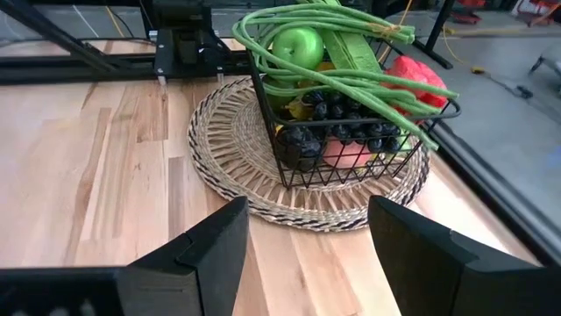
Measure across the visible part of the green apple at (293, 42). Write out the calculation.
Actual span: about 7.7 cm
Opposite edges: (274, 37), (323, 52)
Span in pixels = sqrt((323 - 274)^2 + (52 - 37)^2) = 51 px
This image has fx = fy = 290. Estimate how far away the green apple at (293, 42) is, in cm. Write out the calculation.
Distance from the camera = focal length * actual span / span in pixels = 290 * 7.7 / 51 = 43.8 cm
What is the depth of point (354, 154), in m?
0.336
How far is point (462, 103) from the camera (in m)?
2.352
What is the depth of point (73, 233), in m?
0.298
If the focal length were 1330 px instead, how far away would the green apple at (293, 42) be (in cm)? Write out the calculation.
Distance from the camera = focal length * actual span / span in pixels = 1330 * 7.7 / 51 = 200.8 cm
